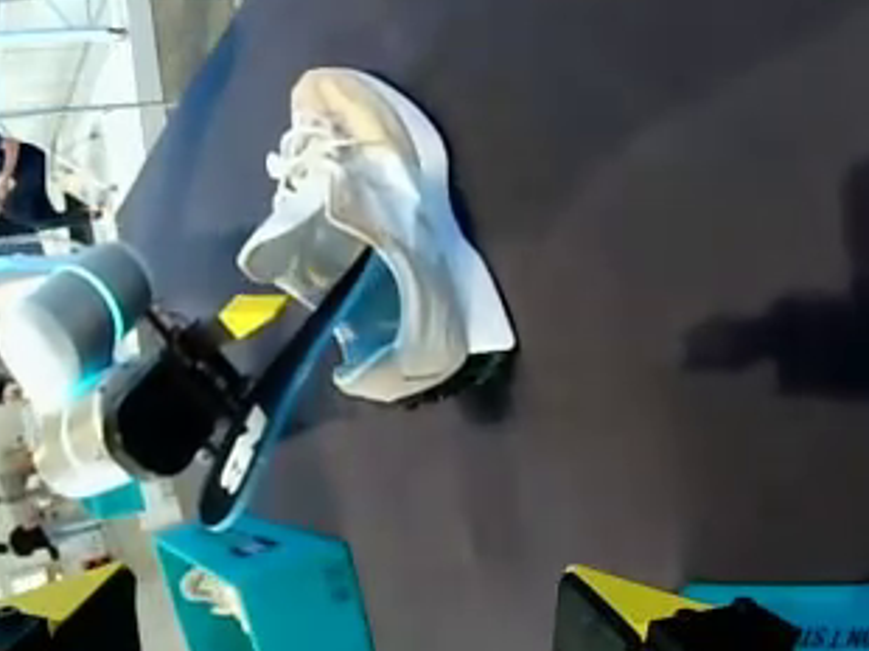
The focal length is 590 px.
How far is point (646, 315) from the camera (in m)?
0.318
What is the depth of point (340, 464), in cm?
63.0
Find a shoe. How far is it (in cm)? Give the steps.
Pixel: (357, 164)
Opposite edges: (250, 277), (449, 202)
Span in the image = sqrt((449 - 250)**2 + (277 - 202)**2) = 213 px
Real span ~ 15.2 cm
Depth = focal length * real span / span in the image = 590 * 15.2 / 213 = 42.1 cm
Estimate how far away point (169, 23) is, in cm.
271.8
